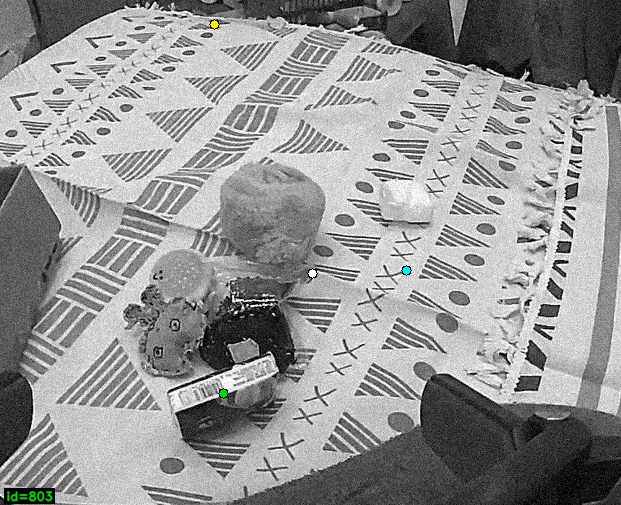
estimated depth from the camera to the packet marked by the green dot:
367 millimetres.
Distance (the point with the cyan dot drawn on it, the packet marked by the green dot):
200 millimetres.
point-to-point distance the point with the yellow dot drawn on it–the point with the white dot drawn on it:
515 millimetres.
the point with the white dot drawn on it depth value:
479 millimetres.
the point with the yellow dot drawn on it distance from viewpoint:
834 millimetres.
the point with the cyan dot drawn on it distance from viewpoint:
498 millimetres.
